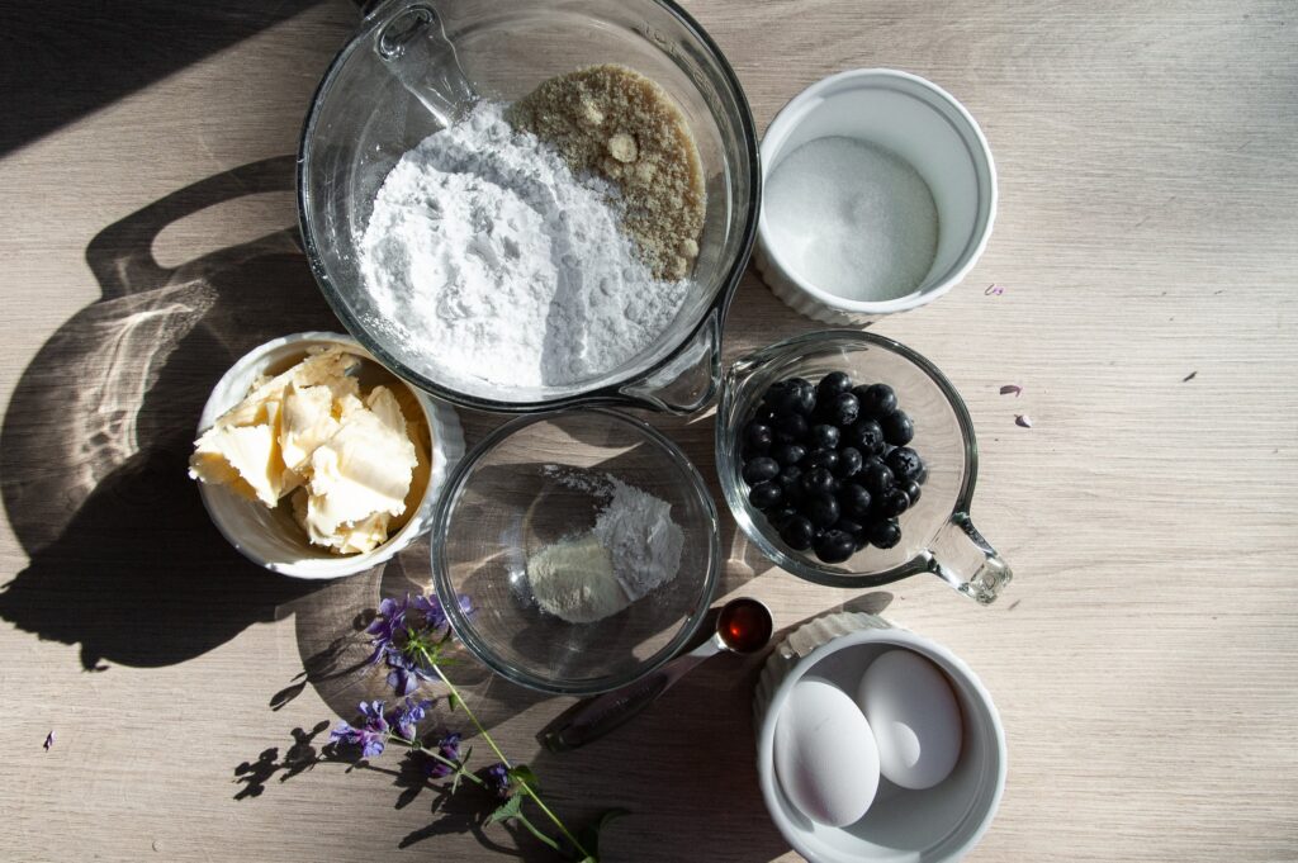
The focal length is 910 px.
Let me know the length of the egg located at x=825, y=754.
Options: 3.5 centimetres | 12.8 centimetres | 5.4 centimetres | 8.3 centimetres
5.4 centimetres
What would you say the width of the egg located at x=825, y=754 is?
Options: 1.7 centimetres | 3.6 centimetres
3.6 centimetres
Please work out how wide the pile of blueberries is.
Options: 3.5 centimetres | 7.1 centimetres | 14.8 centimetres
7.1 centimetres
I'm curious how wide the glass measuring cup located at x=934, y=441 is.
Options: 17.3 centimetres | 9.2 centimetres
9.2 centimetres
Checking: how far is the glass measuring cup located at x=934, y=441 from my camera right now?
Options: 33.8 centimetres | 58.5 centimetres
33.8 centimetres
